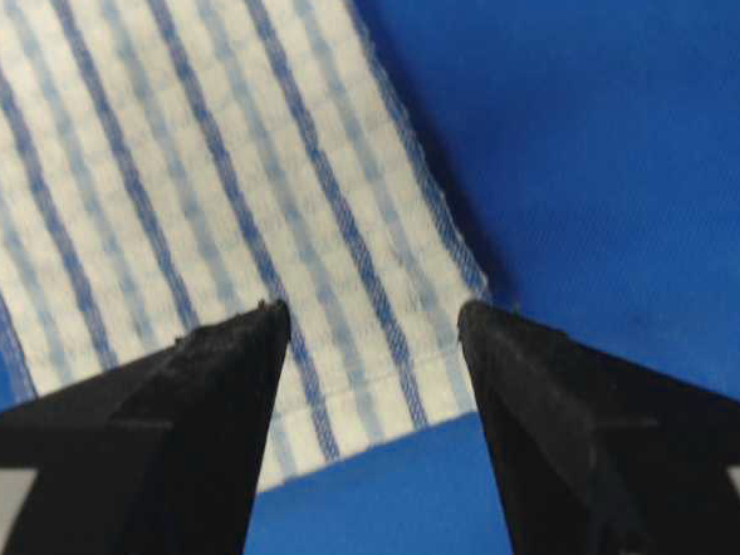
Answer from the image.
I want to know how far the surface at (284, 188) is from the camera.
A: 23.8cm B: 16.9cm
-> A
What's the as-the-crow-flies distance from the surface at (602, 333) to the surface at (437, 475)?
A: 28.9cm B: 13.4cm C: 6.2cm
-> C
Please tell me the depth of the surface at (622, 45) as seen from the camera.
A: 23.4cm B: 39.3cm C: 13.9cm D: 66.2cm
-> A
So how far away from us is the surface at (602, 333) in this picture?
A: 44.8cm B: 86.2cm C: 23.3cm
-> C
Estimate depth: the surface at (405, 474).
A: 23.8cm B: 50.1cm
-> A
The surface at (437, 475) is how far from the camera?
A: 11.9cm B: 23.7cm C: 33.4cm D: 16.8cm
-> B
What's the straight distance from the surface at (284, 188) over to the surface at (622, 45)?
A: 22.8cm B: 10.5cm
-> B
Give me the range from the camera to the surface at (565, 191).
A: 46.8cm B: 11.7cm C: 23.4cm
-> C
